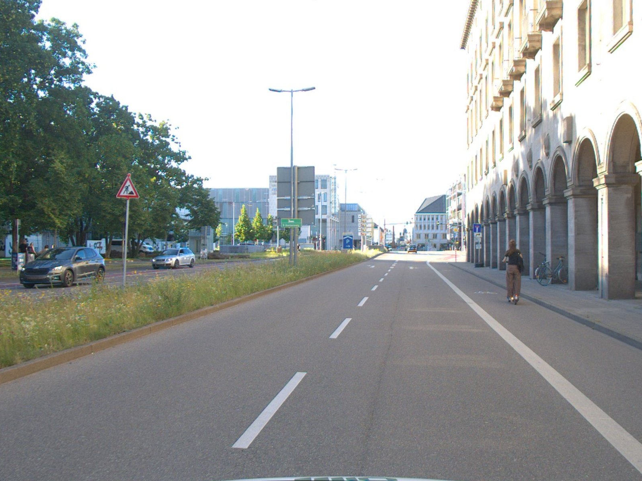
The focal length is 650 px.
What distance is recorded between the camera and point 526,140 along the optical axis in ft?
99.6

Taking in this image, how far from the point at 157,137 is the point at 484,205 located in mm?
40634

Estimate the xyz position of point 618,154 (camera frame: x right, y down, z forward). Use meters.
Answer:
(8.19, -2.25, 17.97)

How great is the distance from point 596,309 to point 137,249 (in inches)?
2345

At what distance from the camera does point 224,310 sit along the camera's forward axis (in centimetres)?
1412

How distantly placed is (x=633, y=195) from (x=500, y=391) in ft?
43.0

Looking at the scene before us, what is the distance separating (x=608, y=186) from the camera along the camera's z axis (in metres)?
18.1

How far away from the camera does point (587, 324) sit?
43.8 ft

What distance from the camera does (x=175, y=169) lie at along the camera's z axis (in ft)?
215

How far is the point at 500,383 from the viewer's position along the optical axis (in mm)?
7365

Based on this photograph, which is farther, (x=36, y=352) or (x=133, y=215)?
(x=133, y=215)

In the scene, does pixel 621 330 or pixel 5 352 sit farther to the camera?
pixel 621 330

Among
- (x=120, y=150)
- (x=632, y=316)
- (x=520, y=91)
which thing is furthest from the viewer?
(x=120, y=150)

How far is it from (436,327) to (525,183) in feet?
58.9

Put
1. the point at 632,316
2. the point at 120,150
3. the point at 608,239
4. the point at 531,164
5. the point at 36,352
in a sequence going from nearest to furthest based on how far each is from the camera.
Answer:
the point at 36,352 → the point at 632,316 → the point at 608,239 → the point at 531,164 → the point at 120,150

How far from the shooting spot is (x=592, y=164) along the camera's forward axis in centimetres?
2145

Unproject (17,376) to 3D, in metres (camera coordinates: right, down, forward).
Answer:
(-3.26, 1.39, 6.90)

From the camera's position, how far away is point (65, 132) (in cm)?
4729

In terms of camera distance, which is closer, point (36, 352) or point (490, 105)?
point (36, 352)

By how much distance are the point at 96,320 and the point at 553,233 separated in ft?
65.5

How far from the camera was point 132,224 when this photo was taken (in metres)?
49.1

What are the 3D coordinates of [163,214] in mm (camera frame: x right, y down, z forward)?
(-14219, -2232, 58367)

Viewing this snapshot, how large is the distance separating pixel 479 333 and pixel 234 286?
7642 millimetres
